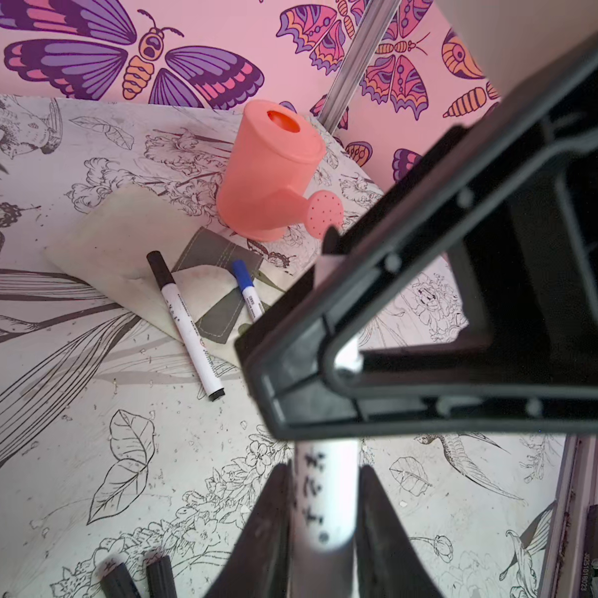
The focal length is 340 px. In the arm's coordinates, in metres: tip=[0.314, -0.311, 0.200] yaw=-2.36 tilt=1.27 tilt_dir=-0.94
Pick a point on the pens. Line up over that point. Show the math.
Pens: pixel (325, 497)
Going straight down, the gripper lands at: (320, 486)
Gap right in the image ≈ -0.008 m
Gap up in the image ≈ -0.009 m
Image right, in the arm's axes = (cos(yaw), sin(yaw)) = (cos(-2.36), sin(-2.36)) = (-0.710, -0.704)
Image up, in the arm's axes = (-sin(yaw), cos(yaw)) = (0.704, -0.710)
Move = gap right × image right + gap up × image up = -0.008 × (-0.710, -0.704) + (-0.009) × (0.704, -0.710) = (-0.001, 0.012) m
Goal = tip + move = (0.314, -0.311) + (-0.001, 0.012) = (0.313, -0.299) m
Length of the move = √((-0.001)² + 0.012²) = 0.012 m
Lined up before moving (within 0.02 m)? 0.012 < 0.02, so yes
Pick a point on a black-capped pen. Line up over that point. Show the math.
Black-capped pen: pixel (186, 327)
Going straight down, the gripper lands at: (320, 486)
Gap right in the image ≈ -0.047 m
Gap up in the image ≈ 0.152 m
Image right, in the arm's axes = (cos(yaw), sin(yaw)) = (cos(-2.36), sin(-2.36)) = (-0.710, -0.704)
Image up, in the arm's axes = (-sin(yaw), cos(yaw)) = (0.704, -0.710)
Move = gap right × image right + gap up × image up = -0.047 × (-0.710, -0.704) + 0.152 × (0.704, -0.710) = (0.140, -0.075) m
Goal = tip + move = (0.314, -0.311) + (0.140, -0.075) = (0.454, -0.386) m
Length of the move = √(0.140² + (-0.075)²) = 0.159 m
Lined up before moving (within 0.02 m)? 0.159 ≥ 0.02, so no
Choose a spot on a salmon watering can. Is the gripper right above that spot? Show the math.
Salmon watering can: pixel (272, 176)
Going straight down, the gripper lands at: (320, 486)
Gap right in the image ≈ -0.012 m
Gap up in the image ≈ 0.298 m
Image right, in the arm's axes = (cos(yaw), sin(yaw)) = (cos(-2.36), sin(-2.36)) = (-0.710, -0.704)
Image up, in the arm's axes = (-sin(yaw), cos(yaw)) = (0.704, -0.710)
Move = gap right × image right + gap up × image up = -0.012 × (-0.710, -0.704) + 0.298 × (0.704, -0.710) = (0.218, -0.203) m
Goal = tip + move = (0.314, -0.311) + (0.218, -0.203) = (0.532, -0.514) m
Length of the move = √(0.218² + (-0.203)²) = 0.298 m
Lined up (within 0.02 m)? 0.298 ≥ 0.02, so no
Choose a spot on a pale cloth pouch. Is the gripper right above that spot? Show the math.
Pale cloth pouch: pixel (111, 243)
Going straight down, the gripper lands at: (320, 486)
Gap right in the image ≈ -0.130 m
Gap up in the image ≈ 0.218 m
Image right, in the arm's axes = (cos(yaw), sin(yaw)) = (cos(-2.36), sin(-2.36)) = (-0.710, -0.704)
Image up, in the arm's axes = (-sin(yaw), cos(yaw)) = (0.704, -0.710)
Move = gap right × image right + gap up × image up = -0.130 × (-0.710, -0.704) + 0.218 × (0.704, -0.710) = (0.246, -0.063) m
Goal = tip + move = (0.314, -0.311) + (0.246, -0.063) = (0.560, -0.374) m
Length of the move = √(0.246² + (-0.063)²) = 0.254 m
Lined up (within 0.02 m)? 0.254 ≥ 0.02, so no
